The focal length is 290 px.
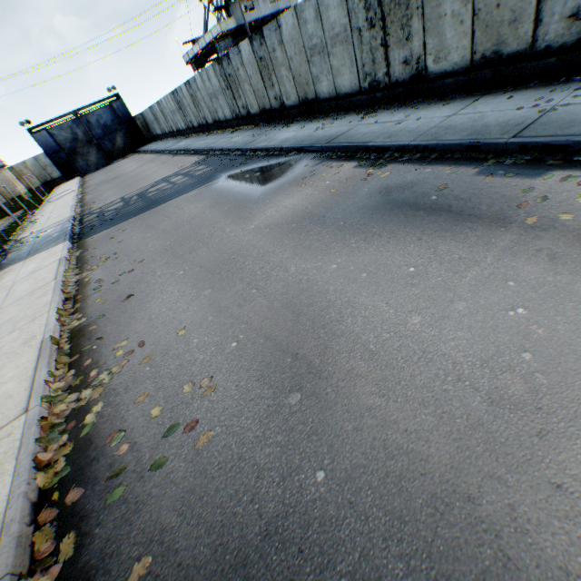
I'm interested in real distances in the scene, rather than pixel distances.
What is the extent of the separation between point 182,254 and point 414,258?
15.2ft

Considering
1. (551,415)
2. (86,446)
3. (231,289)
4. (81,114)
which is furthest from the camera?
(81,114)

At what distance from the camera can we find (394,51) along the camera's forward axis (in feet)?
26.9

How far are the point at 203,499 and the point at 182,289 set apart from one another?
135 inches

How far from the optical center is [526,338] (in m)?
2.38

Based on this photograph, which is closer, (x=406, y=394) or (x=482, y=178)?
(x=406, y=394)

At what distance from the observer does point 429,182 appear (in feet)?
16.2

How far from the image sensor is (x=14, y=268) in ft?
31.8

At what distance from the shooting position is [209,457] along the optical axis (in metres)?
2.51

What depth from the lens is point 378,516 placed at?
1833mm

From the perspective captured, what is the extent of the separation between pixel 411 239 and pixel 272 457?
3124mm

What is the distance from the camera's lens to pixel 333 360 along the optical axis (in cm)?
284

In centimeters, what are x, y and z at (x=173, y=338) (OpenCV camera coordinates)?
(-161, 66, 401)

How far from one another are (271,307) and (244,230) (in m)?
2.80

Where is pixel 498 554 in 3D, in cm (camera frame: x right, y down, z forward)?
(111, 141, 155)

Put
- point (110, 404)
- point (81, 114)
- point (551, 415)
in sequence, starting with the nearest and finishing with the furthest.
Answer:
point (551, 415) → point (110, 404) → point (81, 114)

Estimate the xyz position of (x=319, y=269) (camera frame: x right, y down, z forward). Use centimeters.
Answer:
(40, -30, 410)

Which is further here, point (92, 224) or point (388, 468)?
point (92, 224)

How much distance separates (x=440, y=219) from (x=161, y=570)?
15.2ft

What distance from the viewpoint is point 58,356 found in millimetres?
4582

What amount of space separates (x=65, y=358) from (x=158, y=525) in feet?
11.5

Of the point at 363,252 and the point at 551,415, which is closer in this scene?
the point at 551,415

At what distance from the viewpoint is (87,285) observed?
22.0ft
